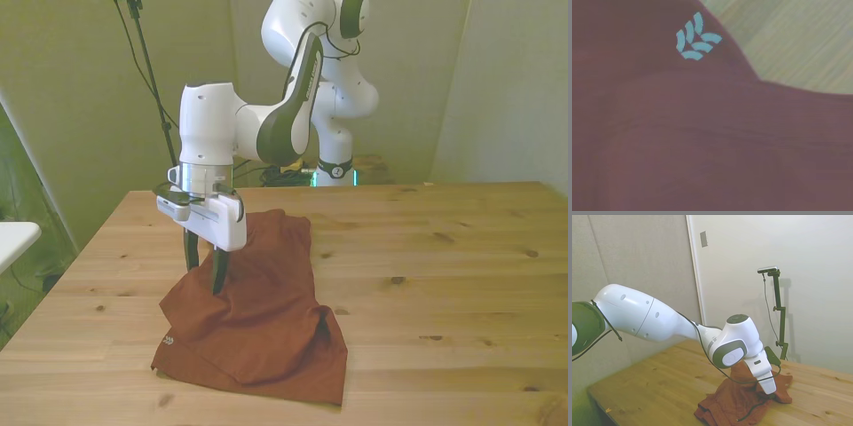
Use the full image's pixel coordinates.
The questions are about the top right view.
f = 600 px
- estimated depth of the spot at pixel (x=680, y=53): 0.219 m
- estimated depth of the light blue leaf-shaped logo at (x=696, y=41): 0.219 m
- estimated depth of the spot at pixel (x=622, y=45): 0.225 m
- estimated depth of the spot at pixel (x=578, y=110): 0.222 m
- estimated depth of the spot at pixel (x=740, y=72): 0.215 m
- estimated depth of the spot at pixel (x=836, y=59): 0.212 m
- d(the spot at pixel (x=598, y=24), the light blue leaf-shaped logo at (x=696, y=41)): 0.039 m
- depth to the spot at pixel (x=598, y=24): 0.229 m
